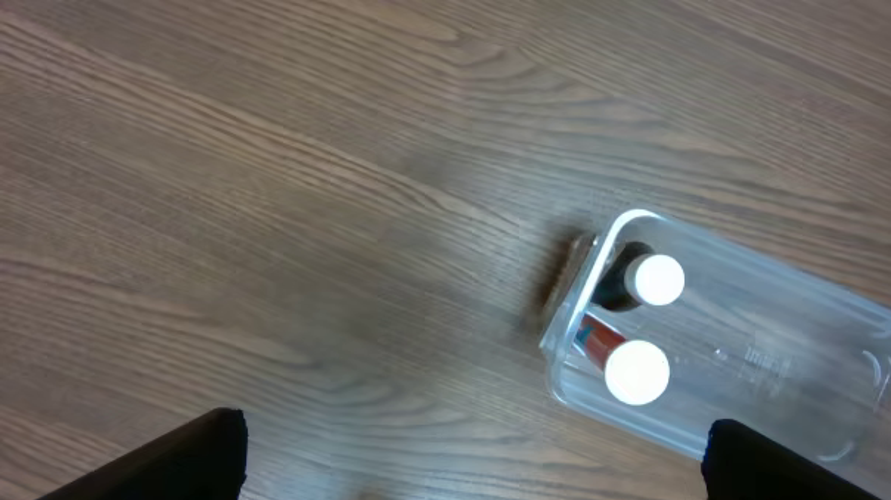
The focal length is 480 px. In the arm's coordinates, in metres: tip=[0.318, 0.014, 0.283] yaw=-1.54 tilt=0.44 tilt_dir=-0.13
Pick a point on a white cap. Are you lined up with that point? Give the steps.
White cap: pixel (638, 362)
Spot straight below the gripper: (446, 299)
Error right in the image ≈ 0.099 m
Error up in the image ≈ -0.019 m
Image right, in the arm's axes = (cos(yaw), sin(yaw)) = (cos(-1.54), sin(-1.54)) = (0.031, -1.000)
Image up, in the arm's axes = (-sin(yaw), cos(yaw)) = (1.000, 0.031)
Move = error right · image right + error up · image up = 0.099 · (0.031, -1.000) + (-0.019) · (1.000, 0.031) = (-0.016, -0.100) m
Goal = tip + move = (0.318, 0.014) + (-0.016, -0.100) = (0.302, -0.086) m
Distance to move = √((-0.016)² + (-0.100)²) = 0.101 m
Lined up (within 0.02 m)? 0.101 ≥ 0.02, so no
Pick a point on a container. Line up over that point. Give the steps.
Container: pixel (798, 360)
Spot straight below the gripper: (446, 299)
Error right in the image ≈ 0.303 m
Error up in the image ≈ -0.051 m
Image right, in the arm's axes = (cos(yaw), sin(yaw)) = (cos(-1.54), sin(-1.54)) = (0.031, -1.000)
Image up, in the arm's axes = (-sin(yaw), cos(yaw)) = (1.000, 0.031)
Move = error right · image right + error up · image up = 0.303 · (0.031, -1.000) + (-0.051) · (1.000, 0.031) = (-0.042, -0.305) m
Goal = tip + move = (0.318, 0.014) + (-0.042, -0.305) = (0.276, -0.291) m
Distance to move = √((-0.042)² + (-0.305)²) = 0.308 m
Lined up already (within 0.02 m)? 0.308 ≥ 0.02, so no
